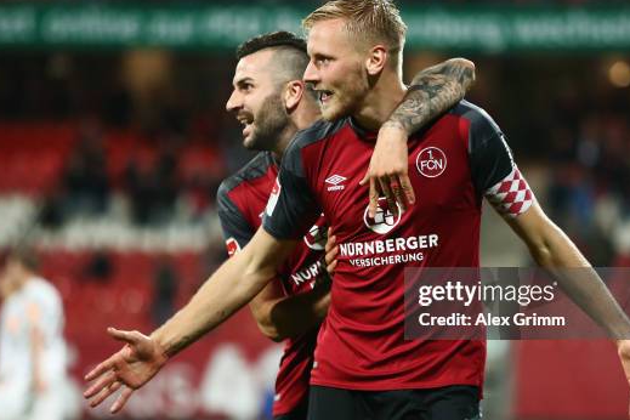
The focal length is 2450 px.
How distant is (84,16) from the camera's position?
38674 mm

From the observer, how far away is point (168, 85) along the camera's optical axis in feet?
150

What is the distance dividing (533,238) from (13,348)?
1255 cm

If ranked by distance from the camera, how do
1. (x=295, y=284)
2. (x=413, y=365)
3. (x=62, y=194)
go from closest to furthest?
(x=413, y=365) → (x=295, y=284) → (x=62, y=194)

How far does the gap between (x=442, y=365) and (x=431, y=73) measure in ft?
4.11

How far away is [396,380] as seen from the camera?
326 inches

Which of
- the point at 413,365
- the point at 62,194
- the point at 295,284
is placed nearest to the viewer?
the point at 413,365

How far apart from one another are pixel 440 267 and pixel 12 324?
41.5 ft

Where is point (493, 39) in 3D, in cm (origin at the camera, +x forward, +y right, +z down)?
(3749, 273, -261)

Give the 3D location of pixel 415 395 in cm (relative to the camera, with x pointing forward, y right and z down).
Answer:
(824, 34, 62)

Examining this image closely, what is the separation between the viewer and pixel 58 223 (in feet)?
116

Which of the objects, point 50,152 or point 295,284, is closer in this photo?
point 295,284

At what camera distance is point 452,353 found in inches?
328

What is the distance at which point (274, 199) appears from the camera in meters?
9.06

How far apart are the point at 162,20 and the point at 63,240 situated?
16.4 feet

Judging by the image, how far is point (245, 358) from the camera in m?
23.5

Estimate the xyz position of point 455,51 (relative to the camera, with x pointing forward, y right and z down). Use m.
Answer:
(40.27, 2.31, -2.60)

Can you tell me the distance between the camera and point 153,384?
23414 millimetres

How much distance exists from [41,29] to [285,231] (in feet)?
99.0

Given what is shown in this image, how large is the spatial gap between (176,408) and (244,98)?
43.0 ft

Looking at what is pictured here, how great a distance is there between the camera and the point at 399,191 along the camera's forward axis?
8.12m

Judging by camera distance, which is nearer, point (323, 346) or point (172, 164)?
point (323, 346)
